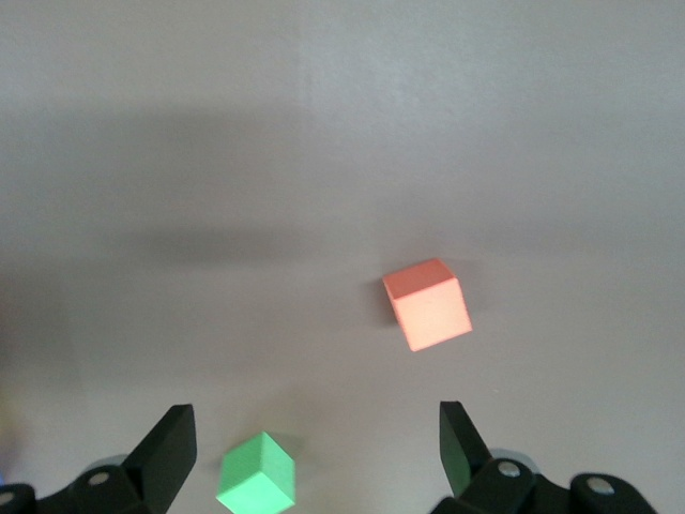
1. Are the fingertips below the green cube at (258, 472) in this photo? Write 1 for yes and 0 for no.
0
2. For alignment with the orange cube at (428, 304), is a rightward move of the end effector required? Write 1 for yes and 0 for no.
1
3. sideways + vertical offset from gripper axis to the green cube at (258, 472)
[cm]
left 7.9 cm and down 19.8 cm
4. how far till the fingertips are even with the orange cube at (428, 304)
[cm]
22.4 cm
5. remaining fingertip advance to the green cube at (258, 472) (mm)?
253 mm
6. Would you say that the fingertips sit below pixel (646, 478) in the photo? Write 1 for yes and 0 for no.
0
